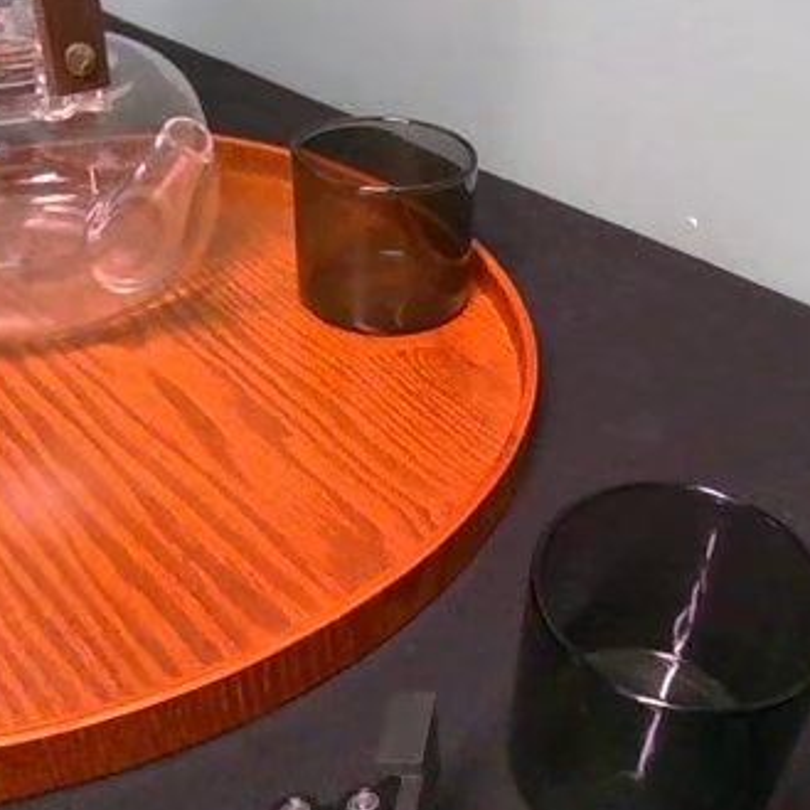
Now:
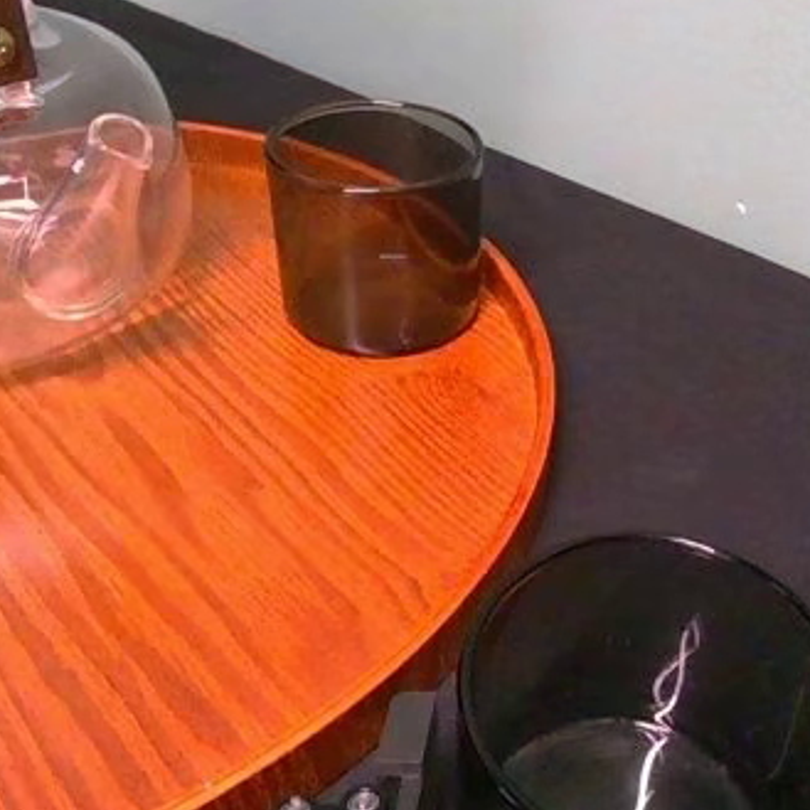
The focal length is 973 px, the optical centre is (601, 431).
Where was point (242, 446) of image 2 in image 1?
[270, 403]
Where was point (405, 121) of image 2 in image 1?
[409, 136]
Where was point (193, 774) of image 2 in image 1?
[251, 643]
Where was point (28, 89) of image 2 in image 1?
[99, 97]
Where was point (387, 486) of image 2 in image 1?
[396, 436]
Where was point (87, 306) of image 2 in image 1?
[136, 282]
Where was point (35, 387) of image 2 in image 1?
[87, 351]
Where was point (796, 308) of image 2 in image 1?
[740, 306]
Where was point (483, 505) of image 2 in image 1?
[477, 453]
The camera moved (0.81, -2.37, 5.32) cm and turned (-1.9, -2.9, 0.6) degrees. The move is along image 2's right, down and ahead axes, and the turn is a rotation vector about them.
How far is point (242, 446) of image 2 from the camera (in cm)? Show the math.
Match in image 1: (270, 403)
Lens distortion: small
With the camera's turn undone = (270, 403) rotated by (1.9, 2.9, -0.6) degrees = (323, 375)
Parallax in x = 323 - 242 = 81 px
Pixels from centre = 323 - 601 = -278 px
Depth = (focal length · move right - pixels from centre · move ahead) / parallax = (973 · 0.81 - (-278) · 5.32) / 81 = (788.13 - (-1478.96)) / 81 = 2267.09 / 81 = 28.0 cm
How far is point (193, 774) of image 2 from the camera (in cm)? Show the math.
Match in image 1: (251, 643)
Lens distortion: small
With the camera's turn undone = (251, 643) rotated by (1.9, 2.9, -0.6) degrees = (310, 610)
Parallax in y = 610 - 774 = -164 px
Pixels from centre = 610 - 431 = 179 px
Depth = (focal length · move down - pixels from centre · move ahead) / parallax = (973 · (-2.37) - 179 · 5.32) / (-164) = (-2306.01 - 952.28) / (-164) = -3258.29 / (-164) = 19.9 cm
